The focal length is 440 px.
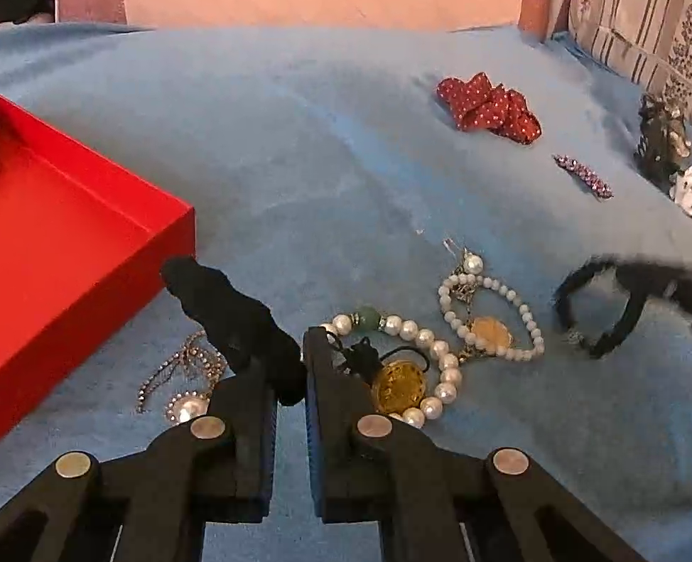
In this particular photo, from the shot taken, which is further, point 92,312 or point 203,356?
point 203,356

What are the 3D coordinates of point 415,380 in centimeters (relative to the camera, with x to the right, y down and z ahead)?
(3.0, 4.2, 18.2)

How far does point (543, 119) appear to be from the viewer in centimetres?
41.4

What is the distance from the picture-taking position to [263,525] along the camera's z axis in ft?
0.462

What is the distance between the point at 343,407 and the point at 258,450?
21mm

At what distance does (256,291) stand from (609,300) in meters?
0.220

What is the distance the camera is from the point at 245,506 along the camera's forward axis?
7.2 centimetres

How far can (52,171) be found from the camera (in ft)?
0.754

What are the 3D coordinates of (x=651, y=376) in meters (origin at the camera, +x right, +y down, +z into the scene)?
(0.185, 0.063, 0.213)

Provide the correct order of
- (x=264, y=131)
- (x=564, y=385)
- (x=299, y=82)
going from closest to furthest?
(x=564, y=385) < (x=264, y=131) < (x=299, y=82)

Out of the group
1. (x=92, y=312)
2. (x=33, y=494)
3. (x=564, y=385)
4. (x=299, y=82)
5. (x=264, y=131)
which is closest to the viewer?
(x=33, y=494)

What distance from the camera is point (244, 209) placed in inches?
9.70

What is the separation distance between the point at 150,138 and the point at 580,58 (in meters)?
0.713

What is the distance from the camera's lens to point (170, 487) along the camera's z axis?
6.5cm

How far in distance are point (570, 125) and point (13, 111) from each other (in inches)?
20.60

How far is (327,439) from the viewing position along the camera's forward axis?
0.273 feet

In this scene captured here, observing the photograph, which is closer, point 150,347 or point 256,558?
point 256,558

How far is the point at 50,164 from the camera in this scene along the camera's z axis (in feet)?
0.762

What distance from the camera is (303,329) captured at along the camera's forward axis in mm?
203

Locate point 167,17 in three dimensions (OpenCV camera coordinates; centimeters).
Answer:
(-21.8, -32.7, 44.0)

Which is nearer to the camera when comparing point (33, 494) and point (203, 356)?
point (33, 494)

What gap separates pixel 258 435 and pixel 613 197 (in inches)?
14.92

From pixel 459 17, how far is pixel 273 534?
27.60 inches
